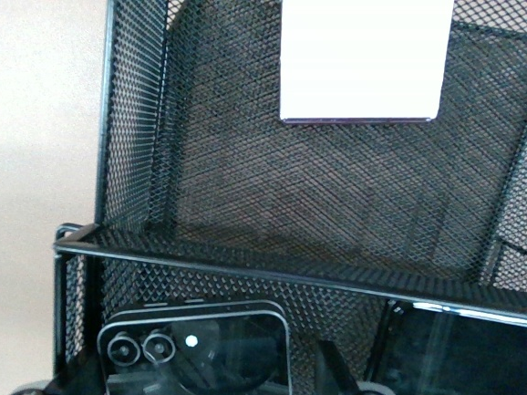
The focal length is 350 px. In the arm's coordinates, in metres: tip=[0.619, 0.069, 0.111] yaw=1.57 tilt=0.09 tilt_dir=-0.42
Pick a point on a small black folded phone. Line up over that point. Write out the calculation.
Small black folded phone: at (200, 373)
Spot straight below the gripper: (214, 348)
Error right in the picture ≈ -0.003 m
Error up in the picture ≈ 0.006 m (measured parallel to the ground, though from here the point appears below the landing spot)
Picture right, in the arm's axes = (cos(yaw), sin(yaw)) = (cos(1.57), sin(1.57)) = (0.001, 1.000)
Picture up, in the arm's axes = (-sin(yaw), cos(yaw)) = (-1.000, 0.001)
Move = error right · picture right + error up · picture up = -0.003 · (0.001, 1.000) + 0.006 · (-1.000, 0.001) = (-0.006, -0.003) m
New position = tip + move = (0.619, 0.069) + (-0.006, -0.003) = (0.613, 0.066) m
Length of the move = √((-0.006)² + (-0.003)²) = 0.007 m
Already lined up (within 0.02 m)? 0.007 < 0.02, so yes
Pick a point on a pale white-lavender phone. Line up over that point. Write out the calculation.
Pale white-lavender phone: at (363, 60)
Spot straight below the gripper: (214, 348)
Error right in the picture ≈ 0.070 m
Error up in the picture ≈ 0.131 m
Picture right, in the arm's axes = (cos(yaw), sin(yaw)) = (cos(1.57), sin(1.57)) = (0.001, 1.000)
Picture up, in the arm's axes = (-sin(yaw), cos(yaw)) = (-1.000, 0.001)
Move = error right · picture right + error up · picture up = 0.070 · (0.001, 1.000) + 0.131 · (-1.000, 0.001) = (-0.131, 0.070) m
New position = tip + move = (0.619, 0.069) + (-0.131, 0.070) = (0.488, 0.139) m
Length of the move = √((-0.131)² + 0.070²) = 0.149 m
Already lined up (within 0.02 m)? 0.149 ≥ 0.02, so no
